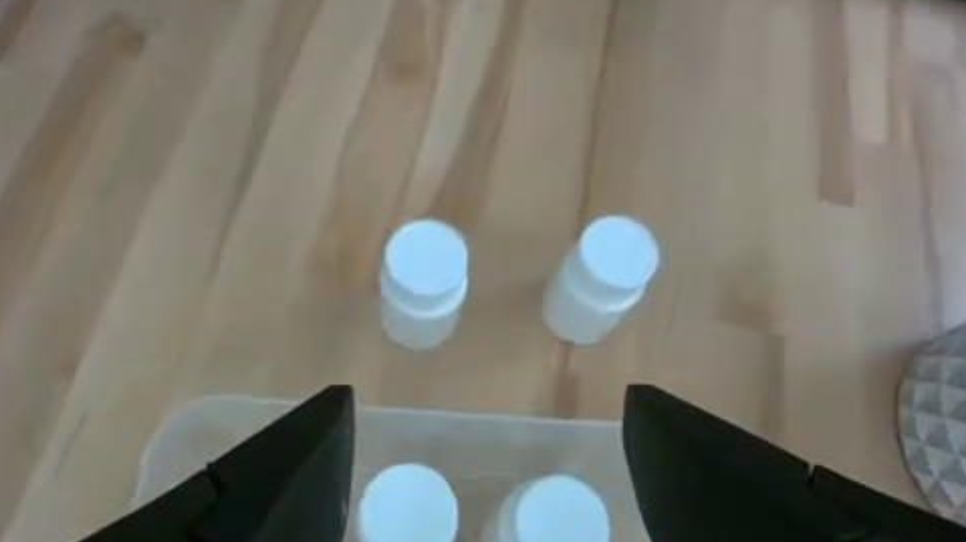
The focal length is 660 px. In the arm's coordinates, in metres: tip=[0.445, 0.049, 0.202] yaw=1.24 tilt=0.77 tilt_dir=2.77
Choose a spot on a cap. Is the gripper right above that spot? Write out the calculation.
Cap: pixel (408, 516)
Going straight down, the gripper lands at: (455, 515)
Error right in the image ≈ -0.017 m
Error up in the image ≈ 0.000 m
Image right, in the arm's axes = (cos(yaw), sin(yaw)) = (cos(1.24), sin(1.24)) = (0.325, 0.946)
Image up, in the arm's axes = (-sin(yaw), cos(yaw)) = (-0.946, 0.325)
Move = error right · image right + error up · image up = -0.017 · (0.325, 0.946) + 0.000 · (-0.946, 0.325) = (-0.006, -0.016) m
Goal = tip + move = (0.445, 0.049) + (-0.006, -0.016) = (0.439, 0.033) m
Length of the move = √((-0.006)² + (-0.016)²) = 0.017 m
Lined up (within 0.02 m)? 0.017 < 0.02, so yes
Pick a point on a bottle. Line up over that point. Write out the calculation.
Bottle: pixel (595, 291)
Going straight down, the gripper lands at: (455, 515)
Error right in the image ≈ 0.065 m
Error up in the image ≈ 0.098 m
Image right, in the arm's axes = (cos(yaw), sin(yaw)) = (cos(1.24), sin(1.24)) = (0.325, 0.946)
Image up, in the arm's axes = (-sin(yaw), cos(yaw)) = (-0.946, 0.325)
Move = error right · image right + error up · image up = 0.065 · (0.325, 0.946) + 0.098 · (-0.946, 0.325) = (-0.072, 0.093) m
Goal = tip + move = (0.445, 0.049) + (-0.072, 0.093) = (0.373, 0.142) m
Length of the move = √((-0.072)² + 0.093²) = 0.118 m
Lined up already (within 0.02 m)? 0.118 ≥ 0.02, so no
